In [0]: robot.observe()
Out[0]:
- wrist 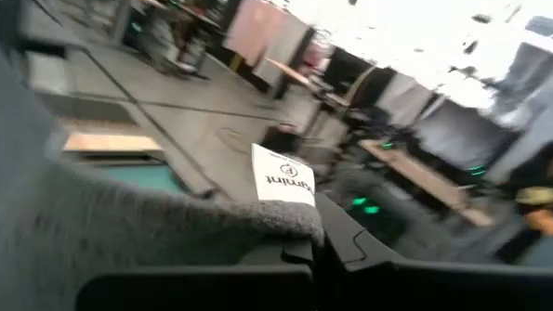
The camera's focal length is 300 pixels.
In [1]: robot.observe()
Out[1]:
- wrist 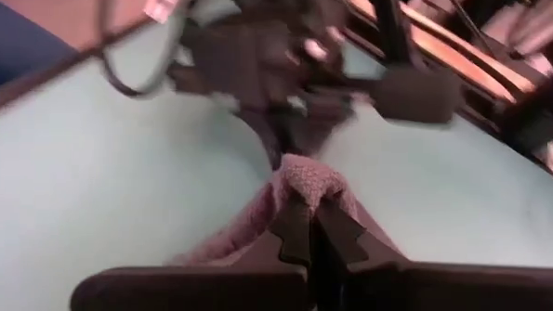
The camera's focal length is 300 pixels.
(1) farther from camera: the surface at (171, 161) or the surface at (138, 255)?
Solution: surface at (171, 161)
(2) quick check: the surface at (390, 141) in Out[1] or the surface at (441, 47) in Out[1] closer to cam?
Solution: surface at (390, 141) in Out[1]
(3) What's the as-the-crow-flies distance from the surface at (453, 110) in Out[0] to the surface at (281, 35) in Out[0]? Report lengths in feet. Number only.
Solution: 7.6
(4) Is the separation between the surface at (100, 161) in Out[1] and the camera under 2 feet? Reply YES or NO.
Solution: YES.
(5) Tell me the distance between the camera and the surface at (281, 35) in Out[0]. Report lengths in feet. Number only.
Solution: 13.4
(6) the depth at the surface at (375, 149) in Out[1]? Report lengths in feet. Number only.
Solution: 0.9
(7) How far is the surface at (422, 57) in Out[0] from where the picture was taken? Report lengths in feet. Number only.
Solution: 11.6
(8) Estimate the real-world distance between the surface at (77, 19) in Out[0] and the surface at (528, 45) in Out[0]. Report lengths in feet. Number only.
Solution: 18.4
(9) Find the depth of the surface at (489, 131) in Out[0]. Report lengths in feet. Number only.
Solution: 10.6
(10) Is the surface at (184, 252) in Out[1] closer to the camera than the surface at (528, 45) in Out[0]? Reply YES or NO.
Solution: YES.
